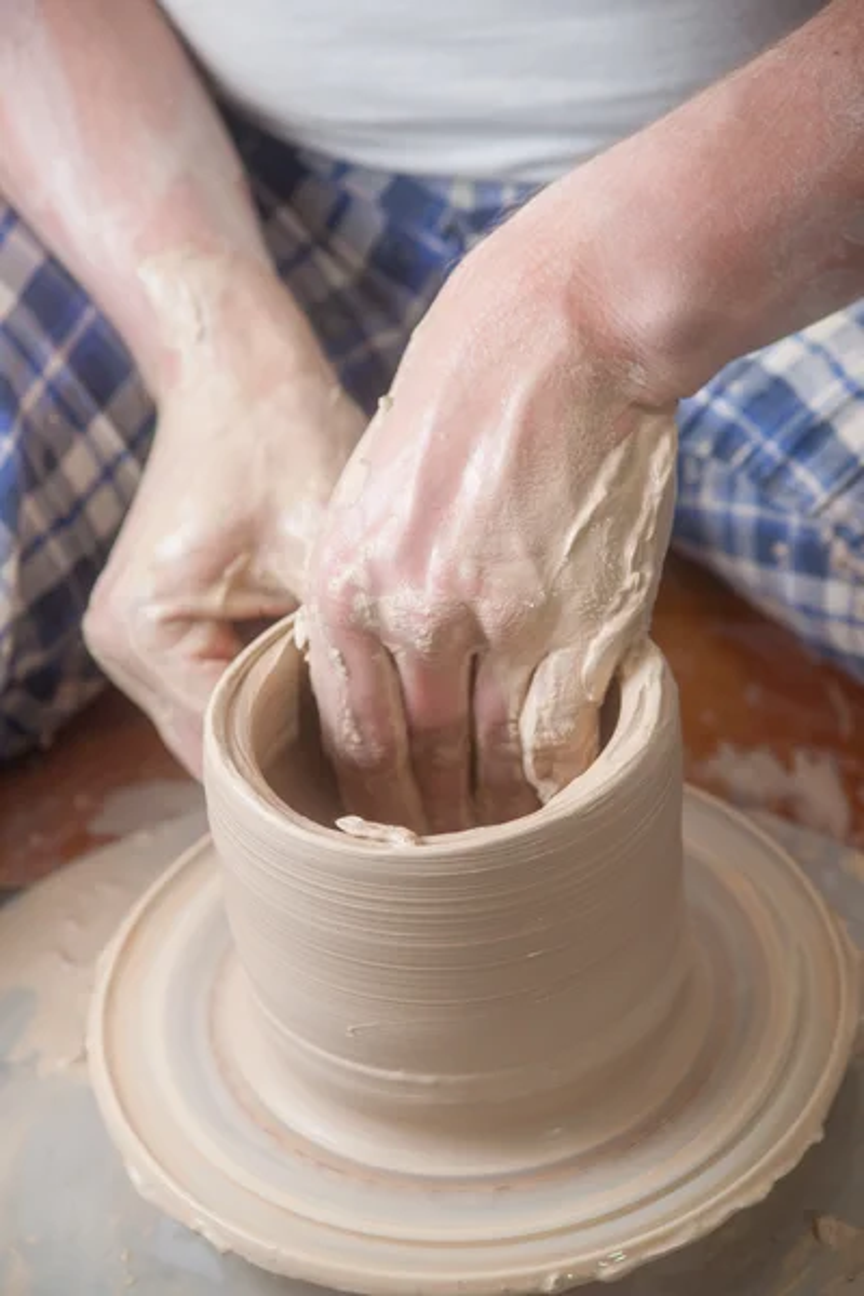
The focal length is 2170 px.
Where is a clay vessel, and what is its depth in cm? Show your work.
Position in the image: (456, 942)
Endpoints: (210, 817), (694, 1059)
Span in the image = √((694 - 210)² + (1059 - 817)²) = 541 px
Actual span ≈ 17.0 cm
Distance from the camera = focal length × actual span / span in the image = 2170 × 17.0 / 541 = 68.2 cm
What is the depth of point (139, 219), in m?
0.900
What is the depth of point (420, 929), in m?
0.654
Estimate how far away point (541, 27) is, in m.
0.890
